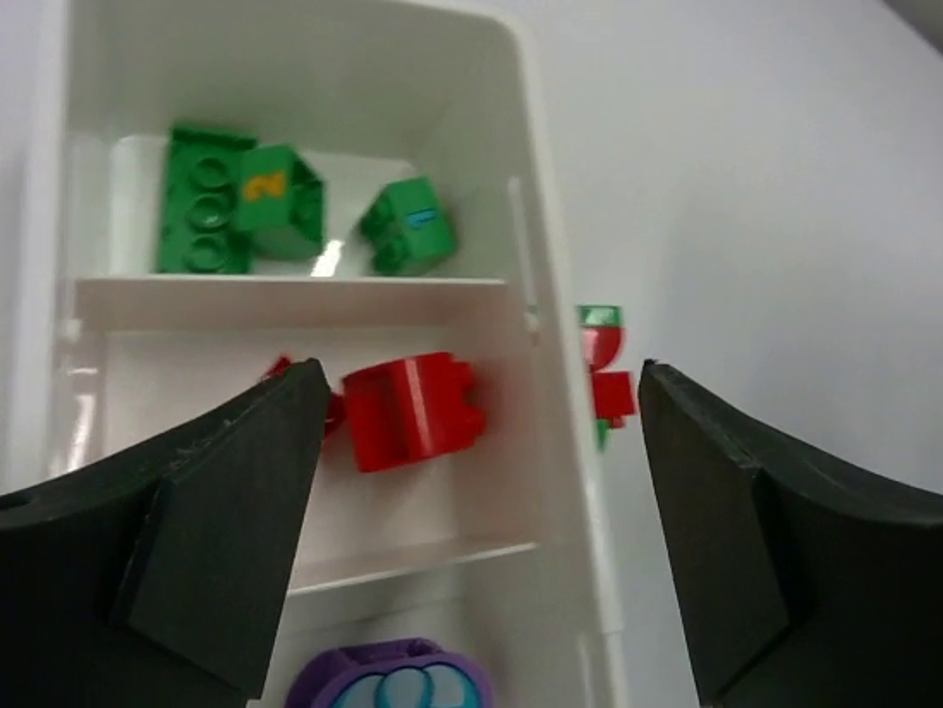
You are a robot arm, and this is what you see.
The way the green brick at [200, 243] must go, vertically in the frame, to land at the red lego at [409, 415] is down.
The side of the image the red lego at [409, 415] must move toward to reach the green brick at [200, 243] is the left.
To line the green lego at [280, 208] up with the gripper, the robot's other arm would have to move it in this image to the right.
Vertical direction in the photo, the green lego at [280, 208] to the red lego at [409, 415]: down.
